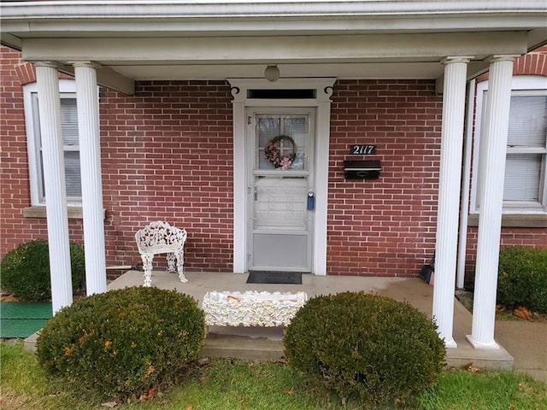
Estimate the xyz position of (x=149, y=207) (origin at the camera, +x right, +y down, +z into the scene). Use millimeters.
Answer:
(-1699, 41, 5371)

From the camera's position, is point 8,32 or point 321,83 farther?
point 321,83

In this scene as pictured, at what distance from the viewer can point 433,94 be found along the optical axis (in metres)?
4.91

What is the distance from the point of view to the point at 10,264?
473 cm

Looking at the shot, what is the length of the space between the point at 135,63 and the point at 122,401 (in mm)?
2982

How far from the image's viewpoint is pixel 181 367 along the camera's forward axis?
303 centimetres

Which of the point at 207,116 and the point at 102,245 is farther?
the point at 207,116

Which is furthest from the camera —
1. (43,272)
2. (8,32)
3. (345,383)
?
(43,272)

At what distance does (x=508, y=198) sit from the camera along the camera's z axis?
519 centimetres

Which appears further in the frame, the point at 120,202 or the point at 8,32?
the point at 120,202

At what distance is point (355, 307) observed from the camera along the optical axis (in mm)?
2799

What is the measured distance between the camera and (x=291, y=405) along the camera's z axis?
2.77m

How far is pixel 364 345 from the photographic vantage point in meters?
2.52

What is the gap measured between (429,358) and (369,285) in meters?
2.36

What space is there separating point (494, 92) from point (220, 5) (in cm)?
224

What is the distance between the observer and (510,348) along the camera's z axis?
361cm

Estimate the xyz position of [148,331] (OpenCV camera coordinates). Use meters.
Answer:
(-0.85, 0.86, 2.66)

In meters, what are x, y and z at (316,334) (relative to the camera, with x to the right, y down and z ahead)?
(0.29, 0.87, 2.64)

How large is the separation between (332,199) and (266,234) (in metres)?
1.01

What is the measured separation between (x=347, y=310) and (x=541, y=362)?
6.47ft

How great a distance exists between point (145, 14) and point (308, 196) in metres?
2.99

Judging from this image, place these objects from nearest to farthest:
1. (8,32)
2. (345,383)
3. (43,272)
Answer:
(345,383) → (8,32) → (43,272)

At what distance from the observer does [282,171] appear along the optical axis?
5.21m
